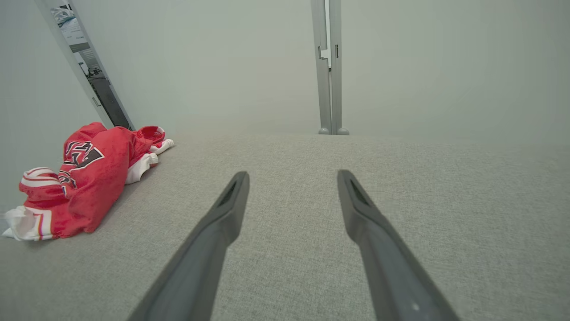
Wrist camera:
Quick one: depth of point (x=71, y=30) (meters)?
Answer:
0.846 meters
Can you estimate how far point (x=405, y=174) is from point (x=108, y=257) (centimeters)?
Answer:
39.0 centimeters
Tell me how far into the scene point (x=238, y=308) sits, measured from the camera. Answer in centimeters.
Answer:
18.6 centimeters
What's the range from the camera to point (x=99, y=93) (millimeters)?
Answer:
971 millimeters
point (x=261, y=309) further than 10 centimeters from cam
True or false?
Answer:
true
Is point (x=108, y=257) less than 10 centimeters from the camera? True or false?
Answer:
false
